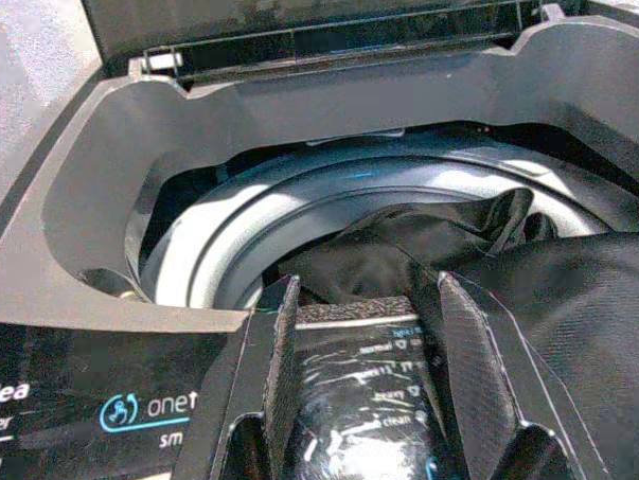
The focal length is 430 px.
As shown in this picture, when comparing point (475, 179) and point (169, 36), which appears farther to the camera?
point (475, 179)

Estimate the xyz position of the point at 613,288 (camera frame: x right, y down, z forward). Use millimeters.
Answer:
(86, 14, 126)

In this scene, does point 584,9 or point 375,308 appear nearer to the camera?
point 375,308

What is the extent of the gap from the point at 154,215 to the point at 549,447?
350 millimetres

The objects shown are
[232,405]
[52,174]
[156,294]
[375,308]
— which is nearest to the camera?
[232,405]

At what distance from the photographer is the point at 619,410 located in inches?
4.24

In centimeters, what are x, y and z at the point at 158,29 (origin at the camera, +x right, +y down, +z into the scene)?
(-13.3, -17.4, 34.8)

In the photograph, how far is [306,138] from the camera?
1.326 feet

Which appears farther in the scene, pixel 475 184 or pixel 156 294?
pixel 475 184

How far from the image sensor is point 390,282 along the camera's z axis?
0.377 meters

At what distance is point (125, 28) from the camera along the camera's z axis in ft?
1.123

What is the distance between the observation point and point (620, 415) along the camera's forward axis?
0.107m

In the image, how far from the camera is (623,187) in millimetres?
370

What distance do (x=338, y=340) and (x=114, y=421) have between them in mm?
68

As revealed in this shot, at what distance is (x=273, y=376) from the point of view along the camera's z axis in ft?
0.242

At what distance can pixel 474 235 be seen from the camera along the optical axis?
0.382 m

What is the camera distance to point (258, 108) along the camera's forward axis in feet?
1.239

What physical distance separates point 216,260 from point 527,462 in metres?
0.367

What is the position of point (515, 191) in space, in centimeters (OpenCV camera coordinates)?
(18.4, -4.6, 40.3)

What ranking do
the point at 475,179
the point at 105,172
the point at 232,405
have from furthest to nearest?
the point at 475,179 → the point at 105,172 → the point at 232,405

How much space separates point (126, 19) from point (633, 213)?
1.468 ft

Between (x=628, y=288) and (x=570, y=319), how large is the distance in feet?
0.076

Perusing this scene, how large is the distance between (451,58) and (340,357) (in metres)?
0.332
